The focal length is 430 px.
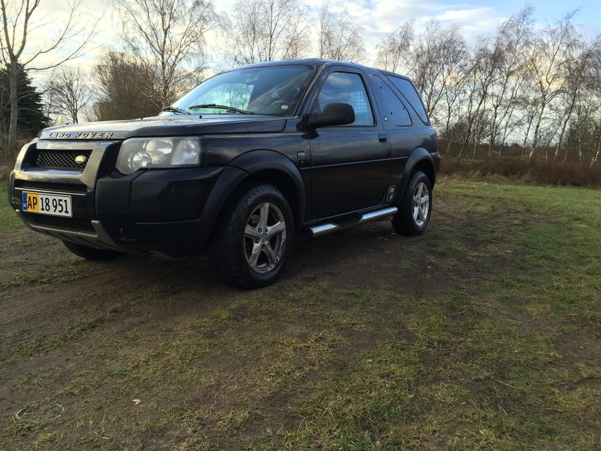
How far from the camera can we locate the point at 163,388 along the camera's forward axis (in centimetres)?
201

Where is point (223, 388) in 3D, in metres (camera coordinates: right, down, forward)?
(-0.36, 0.77, 2.02)

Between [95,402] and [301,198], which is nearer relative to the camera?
[95,402]

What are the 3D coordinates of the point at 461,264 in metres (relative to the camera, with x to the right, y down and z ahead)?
(1.59, 0.38, 4.23)

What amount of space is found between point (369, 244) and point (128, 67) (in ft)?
76.8

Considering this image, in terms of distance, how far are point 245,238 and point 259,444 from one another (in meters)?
1.79

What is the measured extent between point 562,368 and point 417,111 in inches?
159

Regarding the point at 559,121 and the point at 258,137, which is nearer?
the point at 258,137

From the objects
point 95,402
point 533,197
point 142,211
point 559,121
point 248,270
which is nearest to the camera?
point 95,402

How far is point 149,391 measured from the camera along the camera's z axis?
6.51ft

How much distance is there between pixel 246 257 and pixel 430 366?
4.88 ft

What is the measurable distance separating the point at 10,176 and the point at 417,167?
4.32 meters

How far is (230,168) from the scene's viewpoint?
293 cm

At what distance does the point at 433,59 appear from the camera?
2355cm

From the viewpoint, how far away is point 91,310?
2932 millimetres

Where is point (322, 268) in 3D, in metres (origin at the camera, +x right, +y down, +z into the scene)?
(0.20, 0.40, 3.96)

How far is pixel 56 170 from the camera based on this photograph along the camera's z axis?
2.97 meters

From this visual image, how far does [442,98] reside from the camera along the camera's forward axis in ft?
79.6

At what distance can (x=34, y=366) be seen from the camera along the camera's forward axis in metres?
2.22

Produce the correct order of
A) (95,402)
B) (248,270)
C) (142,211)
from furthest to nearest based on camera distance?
(248,270)
(142,211)
(95,402)

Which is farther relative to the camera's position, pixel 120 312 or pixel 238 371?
pixel 120 312

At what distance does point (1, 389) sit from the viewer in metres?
2.02

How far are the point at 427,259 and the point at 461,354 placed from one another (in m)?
2.08
